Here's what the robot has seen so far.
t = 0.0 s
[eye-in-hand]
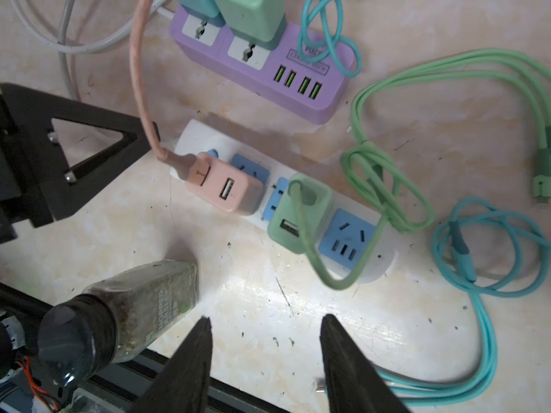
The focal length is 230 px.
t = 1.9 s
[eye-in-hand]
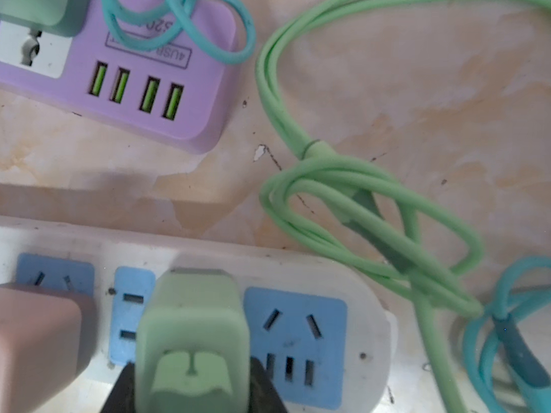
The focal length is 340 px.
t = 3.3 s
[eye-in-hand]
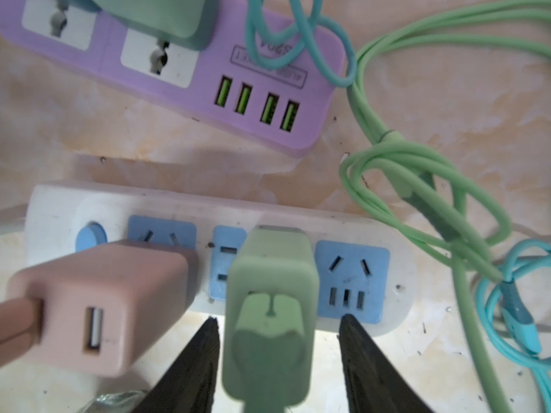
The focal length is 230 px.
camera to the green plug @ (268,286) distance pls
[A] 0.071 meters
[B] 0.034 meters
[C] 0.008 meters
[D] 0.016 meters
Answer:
[A]
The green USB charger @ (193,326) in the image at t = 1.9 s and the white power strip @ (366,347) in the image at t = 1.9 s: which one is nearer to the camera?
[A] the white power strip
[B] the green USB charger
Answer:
[B]
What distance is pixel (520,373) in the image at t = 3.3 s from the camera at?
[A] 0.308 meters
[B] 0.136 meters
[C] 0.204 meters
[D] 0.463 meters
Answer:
[B]
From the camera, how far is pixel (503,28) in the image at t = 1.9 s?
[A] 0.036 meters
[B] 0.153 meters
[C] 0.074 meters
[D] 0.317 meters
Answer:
[B]
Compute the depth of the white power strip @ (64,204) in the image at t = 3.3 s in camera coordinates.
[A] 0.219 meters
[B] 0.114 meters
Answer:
[B]
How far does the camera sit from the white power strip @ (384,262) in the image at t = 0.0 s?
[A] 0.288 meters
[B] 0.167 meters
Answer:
[B]
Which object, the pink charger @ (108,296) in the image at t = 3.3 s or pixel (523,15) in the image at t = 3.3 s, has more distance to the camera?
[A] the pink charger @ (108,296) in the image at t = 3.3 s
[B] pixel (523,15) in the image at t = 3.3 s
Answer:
[B]
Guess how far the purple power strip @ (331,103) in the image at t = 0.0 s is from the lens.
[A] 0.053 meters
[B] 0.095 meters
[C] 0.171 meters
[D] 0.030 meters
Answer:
[C]
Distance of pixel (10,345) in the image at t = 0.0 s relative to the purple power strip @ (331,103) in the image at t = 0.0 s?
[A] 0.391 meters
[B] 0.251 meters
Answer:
[A]
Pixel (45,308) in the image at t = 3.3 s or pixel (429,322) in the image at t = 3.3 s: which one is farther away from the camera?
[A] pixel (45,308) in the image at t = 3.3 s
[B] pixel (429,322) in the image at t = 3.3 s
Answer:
[B]
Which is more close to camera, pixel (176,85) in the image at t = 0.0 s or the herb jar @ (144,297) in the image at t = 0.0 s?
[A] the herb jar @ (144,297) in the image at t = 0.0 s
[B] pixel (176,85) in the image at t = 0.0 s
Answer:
[A]
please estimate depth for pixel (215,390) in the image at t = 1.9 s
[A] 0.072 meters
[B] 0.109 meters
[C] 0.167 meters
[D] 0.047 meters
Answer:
[A]
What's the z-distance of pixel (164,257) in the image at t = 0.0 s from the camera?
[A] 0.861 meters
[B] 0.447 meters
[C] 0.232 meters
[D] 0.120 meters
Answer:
[C]
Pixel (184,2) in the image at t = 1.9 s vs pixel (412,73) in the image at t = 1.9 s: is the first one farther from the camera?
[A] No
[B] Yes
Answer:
[A]
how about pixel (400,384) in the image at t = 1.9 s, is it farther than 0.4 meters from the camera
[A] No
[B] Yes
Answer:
[A]
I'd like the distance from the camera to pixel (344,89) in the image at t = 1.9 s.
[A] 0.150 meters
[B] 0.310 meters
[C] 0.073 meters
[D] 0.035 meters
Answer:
[A]
